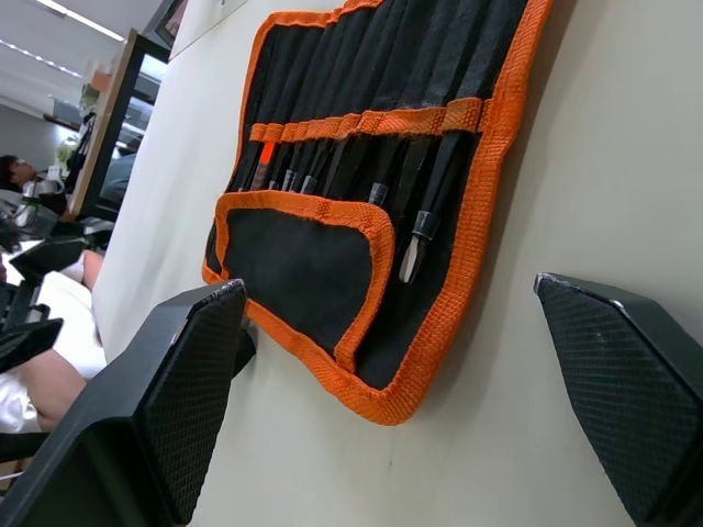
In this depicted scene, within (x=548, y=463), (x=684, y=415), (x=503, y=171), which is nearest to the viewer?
(x=684, y=415)

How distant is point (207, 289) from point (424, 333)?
56 millimetres

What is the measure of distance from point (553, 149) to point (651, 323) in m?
0.056

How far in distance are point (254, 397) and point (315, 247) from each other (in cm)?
8.3

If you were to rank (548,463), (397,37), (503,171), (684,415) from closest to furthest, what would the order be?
(684,415), (548,463), (503,171), (397,37)

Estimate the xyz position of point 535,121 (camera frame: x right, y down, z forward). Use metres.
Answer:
(0.048, -0.037, 0.113)

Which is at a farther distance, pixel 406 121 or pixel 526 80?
pixel 406 121

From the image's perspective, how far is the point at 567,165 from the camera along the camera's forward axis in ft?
0.348

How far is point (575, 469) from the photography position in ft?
0.291

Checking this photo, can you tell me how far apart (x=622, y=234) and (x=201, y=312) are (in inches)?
3.46

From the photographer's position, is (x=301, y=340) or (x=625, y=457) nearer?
(x=625, y=457)

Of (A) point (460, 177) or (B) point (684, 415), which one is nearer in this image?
(B) point (684, 415)

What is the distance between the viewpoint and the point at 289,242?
185 millimetres

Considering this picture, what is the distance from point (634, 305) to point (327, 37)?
189mm

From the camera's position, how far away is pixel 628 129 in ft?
0.321

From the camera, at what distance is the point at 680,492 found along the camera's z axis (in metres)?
0.061

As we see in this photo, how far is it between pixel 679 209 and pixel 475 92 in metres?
0.057

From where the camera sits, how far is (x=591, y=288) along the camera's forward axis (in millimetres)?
81

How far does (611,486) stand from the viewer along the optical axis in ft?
0.279

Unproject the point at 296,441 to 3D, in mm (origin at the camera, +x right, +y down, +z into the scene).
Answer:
(-21, 68, 167)

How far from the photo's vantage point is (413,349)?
11.4cm

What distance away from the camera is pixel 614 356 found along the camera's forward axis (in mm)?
72

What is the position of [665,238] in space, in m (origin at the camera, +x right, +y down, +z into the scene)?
(0.064, -0.005, 0.088)
